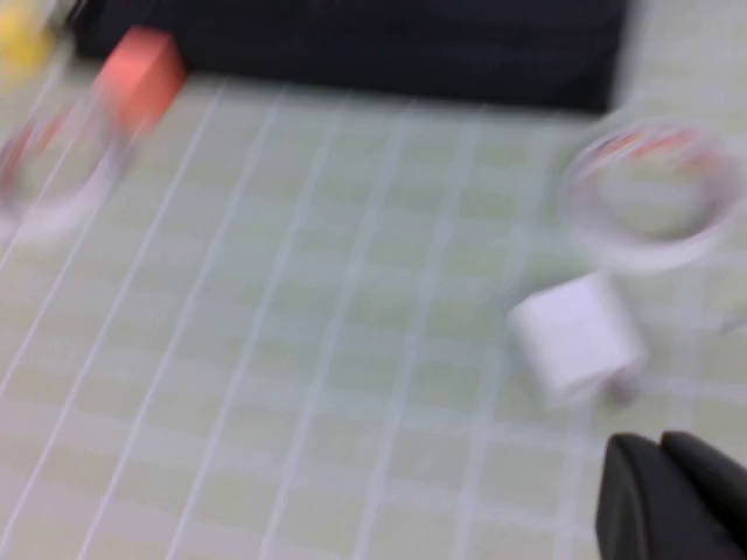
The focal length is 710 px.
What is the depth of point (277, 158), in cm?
52.1
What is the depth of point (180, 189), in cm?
52.0
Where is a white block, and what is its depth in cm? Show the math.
Position in the image: (579, 338)
Edges: (554, 287), (602, 387)
Apparent size = sqrt((602 - 554)^2 + (387 - 287)^2) = 111 px
Physical size: about 6.1 cm
Distance from the camera = focal length * physical size / apparent size = 710 * 6.1 / 111 = 39.0 cm
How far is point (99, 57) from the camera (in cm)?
55.0
